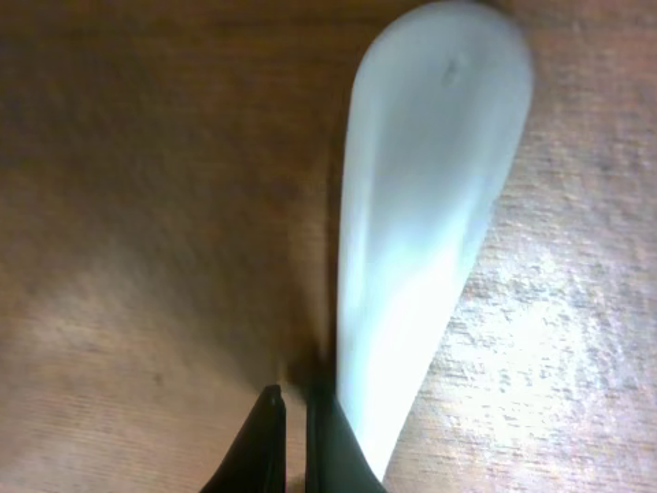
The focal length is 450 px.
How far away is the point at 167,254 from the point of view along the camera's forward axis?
8.2 cm

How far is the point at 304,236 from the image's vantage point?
77 millimetres

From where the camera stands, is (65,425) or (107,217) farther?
(65,425)

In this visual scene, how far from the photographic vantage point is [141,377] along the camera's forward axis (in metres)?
0.101

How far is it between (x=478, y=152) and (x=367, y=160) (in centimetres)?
1.6

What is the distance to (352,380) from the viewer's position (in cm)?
9.0

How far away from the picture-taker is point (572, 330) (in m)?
0.082

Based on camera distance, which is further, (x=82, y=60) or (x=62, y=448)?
(x=62, y=448)

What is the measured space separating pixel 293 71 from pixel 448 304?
0.047 metres

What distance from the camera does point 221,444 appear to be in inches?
4.37

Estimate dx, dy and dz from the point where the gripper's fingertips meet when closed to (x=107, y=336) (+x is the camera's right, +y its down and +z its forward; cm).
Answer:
(-4.0, -1.4, 0.1)

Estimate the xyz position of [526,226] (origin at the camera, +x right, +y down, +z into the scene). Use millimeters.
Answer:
(31, -3, 73)

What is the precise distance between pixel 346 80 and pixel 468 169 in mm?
22

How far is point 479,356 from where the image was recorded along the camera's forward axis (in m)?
0.087

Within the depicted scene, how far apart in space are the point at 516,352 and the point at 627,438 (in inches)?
1.28

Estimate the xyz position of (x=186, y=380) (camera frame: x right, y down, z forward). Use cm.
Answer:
(-3.3, 3.1, 10.0)

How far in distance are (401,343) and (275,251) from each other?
2.9cm

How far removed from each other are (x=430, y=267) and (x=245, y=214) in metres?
0.032

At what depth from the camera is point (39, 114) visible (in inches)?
2.73

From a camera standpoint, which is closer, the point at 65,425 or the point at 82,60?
the point at 82,60

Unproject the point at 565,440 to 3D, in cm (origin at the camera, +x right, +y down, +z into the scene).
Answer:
(4.9, 4.0, 9.7)

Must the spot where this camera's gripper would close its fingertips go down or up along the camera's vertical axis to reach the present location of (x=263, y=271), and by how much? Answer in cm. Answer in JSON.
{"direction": "up", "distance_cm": 3.0}

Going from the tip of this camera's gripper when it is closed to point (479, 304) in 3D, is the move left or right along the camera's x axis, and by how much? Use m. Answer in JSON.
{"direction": "right", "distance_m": 0.036}

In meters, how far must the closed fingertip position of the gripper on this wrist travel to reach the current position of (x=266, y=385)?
0.007

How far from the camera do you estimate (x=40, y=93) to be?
0.068 meters
